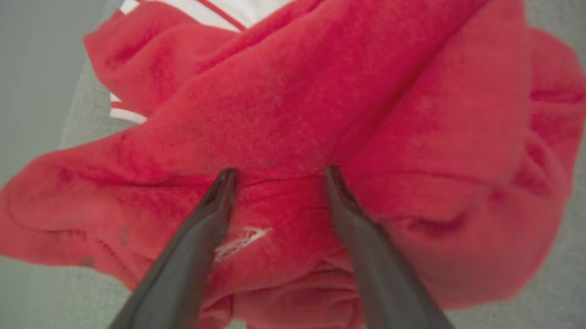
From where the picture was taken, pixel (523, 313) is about 9.9 cm away.
